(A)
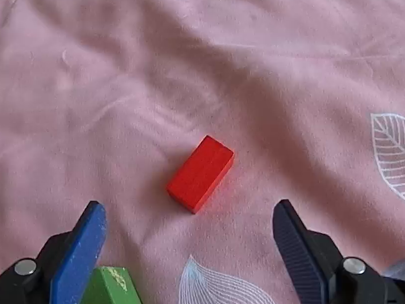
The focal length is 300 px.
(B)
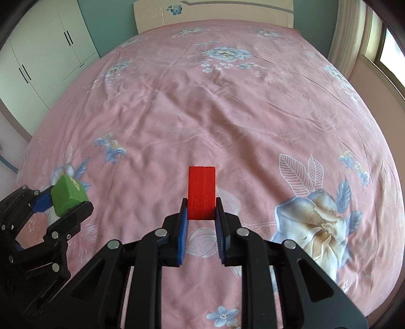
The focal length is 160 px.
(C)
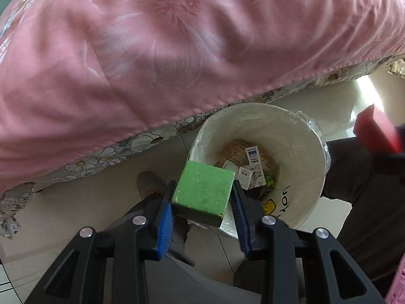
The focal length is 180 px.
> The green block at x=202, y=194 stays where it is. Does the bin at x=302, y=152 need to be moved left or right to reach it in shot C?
left
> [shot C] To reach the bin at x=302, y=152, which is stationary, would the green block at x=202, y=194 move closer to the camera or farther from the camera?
farther
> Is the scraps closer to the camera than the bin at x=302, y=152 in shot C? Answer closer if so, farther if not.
farther
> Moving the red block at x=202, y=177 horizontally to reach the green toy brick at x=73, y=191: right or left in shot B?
left
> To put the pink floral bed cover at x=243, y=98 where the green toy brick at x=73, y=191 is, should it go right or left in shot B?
left
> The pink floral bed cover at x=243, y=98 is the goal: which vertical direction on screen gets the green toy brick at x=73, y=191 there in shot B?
up
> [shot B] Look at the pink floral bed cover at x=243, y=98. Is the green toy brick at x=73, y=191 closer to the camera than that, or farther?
closer
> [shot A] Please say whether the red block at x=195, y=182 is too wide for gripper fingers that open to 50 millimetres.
no
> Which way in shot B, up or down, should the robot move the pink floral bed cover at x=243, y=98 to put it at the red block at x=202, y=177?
down
